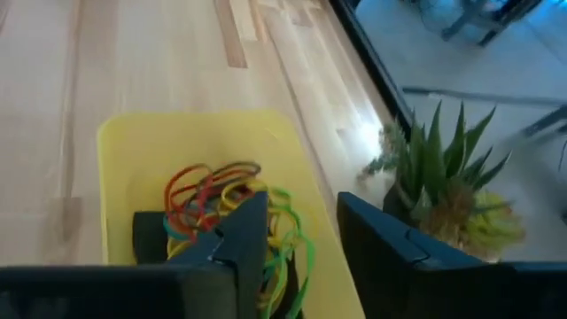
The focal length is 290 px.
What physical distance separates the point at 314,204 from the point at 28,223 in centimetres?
18.5

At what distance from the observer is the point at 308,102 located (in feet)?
1.111

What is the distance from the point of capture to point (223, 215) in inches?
7.72

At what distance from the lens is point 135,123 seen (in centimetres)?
17.7

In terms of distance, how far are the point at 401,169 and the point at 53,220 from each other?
25.2 cm

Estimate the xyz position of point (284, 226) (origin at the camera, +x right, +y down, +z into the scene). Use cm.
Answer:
(0.2, 4.8, 20.3)

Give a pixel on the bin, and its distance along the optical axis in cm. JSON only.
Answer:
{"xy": [120, 141], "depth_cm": 17.5}

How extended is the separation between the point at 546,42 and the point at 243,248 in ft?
16.114

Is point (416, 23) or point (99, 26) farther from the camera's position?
point (416, 23)

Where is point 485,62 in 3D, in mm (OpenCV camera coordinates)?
(2057, -960, 2886)

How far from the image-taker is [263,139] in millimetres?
231

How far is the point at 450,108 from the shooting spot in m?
2.174

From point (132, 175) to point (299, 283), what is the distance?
0.454 feet

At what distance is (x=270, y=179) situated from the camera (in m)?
0.234

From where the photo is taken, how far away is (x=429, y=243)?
0.069 m

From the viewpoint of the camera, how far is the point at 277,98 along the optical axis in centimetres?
32.4

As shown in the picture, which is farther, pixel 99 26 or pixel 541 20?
pixel 541 20

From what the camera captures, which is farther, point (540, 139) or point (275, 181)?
point (540, 139)
